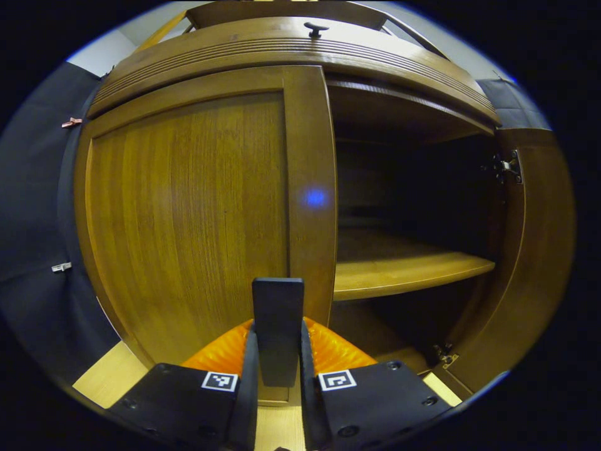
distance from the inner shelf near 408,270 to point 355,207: 326 millimeters
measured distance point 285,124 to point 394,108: 164 millimeters
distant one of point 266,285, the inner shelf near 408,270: the inner shelf near 408,270
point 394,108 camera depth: 191 millimeters
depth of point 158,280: 149 millimeters
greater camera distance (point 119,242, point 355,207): point 355,207
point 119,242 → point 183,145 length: 128 millimeters
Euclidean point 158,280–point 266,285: 123 millimeters
